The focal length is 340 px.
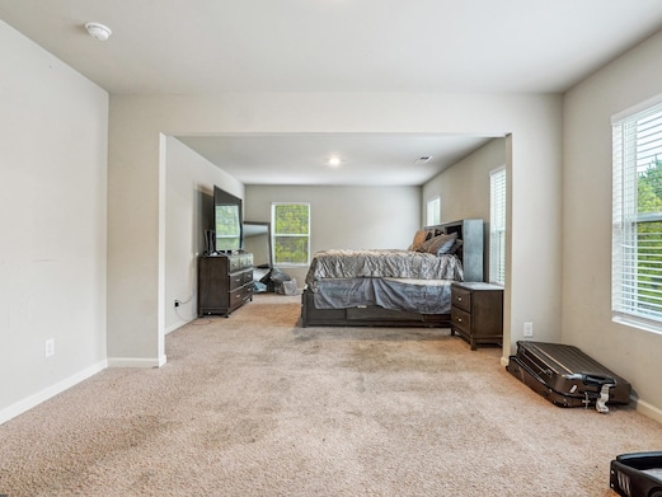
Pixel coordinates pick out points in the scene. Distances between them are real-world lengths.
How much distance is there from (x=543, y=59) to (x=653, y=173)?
1022 mm

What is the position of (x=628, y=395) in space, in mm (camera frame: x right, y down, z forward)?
(1903, 943, 2149)

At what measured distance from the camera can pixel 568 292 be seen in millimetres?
2780

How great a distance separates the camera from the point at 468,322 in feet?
11.5

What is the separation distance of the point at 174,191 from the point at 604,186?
173 inches

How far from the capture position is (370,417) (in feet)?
6.75

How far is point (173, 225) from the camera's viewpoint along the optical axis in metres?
4.29

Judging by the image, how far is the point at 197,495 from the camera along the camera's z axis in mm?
1408

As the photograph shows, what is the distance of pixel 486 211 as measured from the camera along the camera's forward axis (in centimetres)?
438

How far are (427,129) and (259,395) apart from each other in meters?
2.47

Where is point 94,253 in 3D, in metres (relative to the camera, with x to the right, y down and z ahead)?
(-1.93, 0.04, 2.77)

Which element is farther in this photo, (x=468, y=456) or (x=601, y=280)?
(x=601, y=280)

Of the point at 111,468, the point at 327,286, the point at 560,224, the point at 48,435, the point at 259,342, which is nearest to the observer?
the point at 111,468

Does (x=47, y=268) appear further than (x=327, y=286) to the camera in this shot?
No

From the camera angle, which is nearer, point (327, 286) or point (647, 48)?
point (647, 48)

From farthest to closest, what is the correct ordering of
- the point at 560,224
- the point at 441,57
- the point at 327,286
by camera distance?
the point at 327,286 → the point at 560,224 → the point at 441,57

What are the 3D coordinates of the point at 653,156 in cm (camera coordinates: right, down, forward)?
(198, -56, 207)

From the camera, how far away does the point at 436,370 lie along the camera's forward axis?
2.86 metres

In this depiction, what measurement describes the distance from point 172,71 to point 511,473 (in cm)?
325

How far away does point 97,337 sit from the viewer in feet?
9.27

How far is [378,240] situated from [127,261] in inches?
219

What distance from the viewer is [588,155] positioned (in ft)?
8.32

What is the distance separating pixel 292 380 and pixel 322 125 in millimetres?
2097
